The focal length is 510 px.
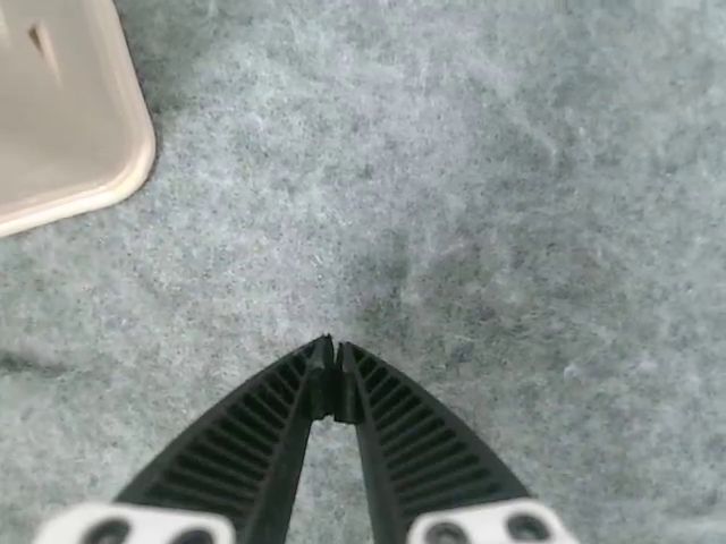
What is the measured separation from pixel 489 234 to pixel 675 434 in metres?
0.077

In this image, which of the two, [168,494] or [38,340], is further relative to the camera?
[38,340]

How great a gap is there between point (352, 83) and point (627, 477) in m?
0.137

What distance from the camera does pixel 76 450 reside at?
5.91 inches

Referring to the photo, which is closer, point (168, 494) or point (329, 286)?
point (168, 494)

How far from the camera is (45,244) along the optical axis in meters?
0.152

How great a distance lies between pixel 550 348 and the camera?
0.147 m

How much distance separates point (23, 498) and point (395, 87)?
16.2 cm

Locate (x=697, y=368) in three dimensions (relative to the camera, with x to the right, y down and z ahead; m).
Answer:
(0.096, 0.029, 0.146)

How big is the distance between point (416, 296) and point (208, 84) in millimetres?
87

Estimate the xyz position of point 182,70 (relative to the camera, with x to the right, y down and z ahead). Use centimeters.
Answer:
(-5.2, -5.7, 15.2)

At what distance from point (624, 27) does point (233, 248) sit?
0.426 feet

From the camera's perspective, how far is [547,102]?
149 mm

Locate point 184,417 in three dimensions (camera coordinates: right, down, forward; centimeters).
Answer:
(-5.0, 4.4, 14.9)

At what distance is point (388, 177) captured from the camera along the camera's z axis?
0.150m

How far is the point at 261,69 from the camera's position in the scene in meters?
0.152

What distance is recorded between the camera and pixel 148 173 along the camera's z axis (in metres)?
0.151

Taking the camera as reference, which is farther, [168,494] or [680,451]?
[680,451]

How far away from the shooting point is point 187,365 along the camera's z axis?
0.492 feet

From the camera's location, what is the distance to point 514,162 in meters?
0.149

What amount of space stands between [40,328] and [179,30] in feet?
0.317
